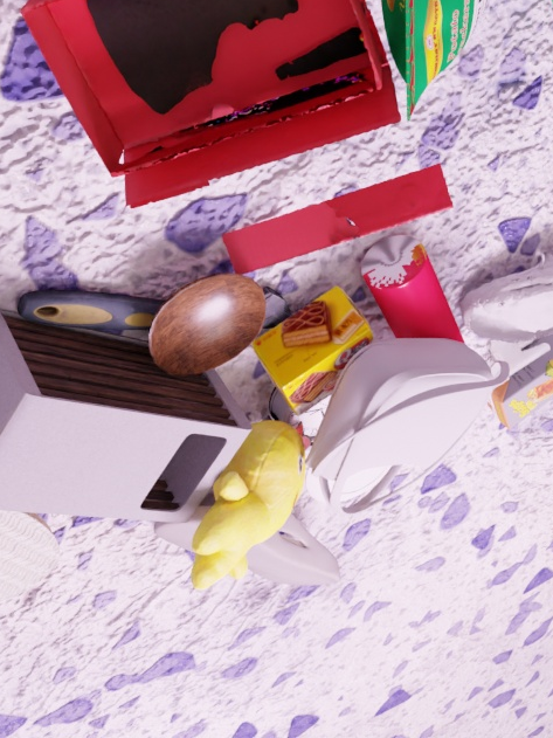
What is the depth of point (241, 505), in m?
1.00
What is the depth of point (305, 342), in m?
1.04
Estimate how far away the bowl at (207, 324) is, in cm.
95.8
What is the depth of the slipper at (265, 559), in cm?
119.5
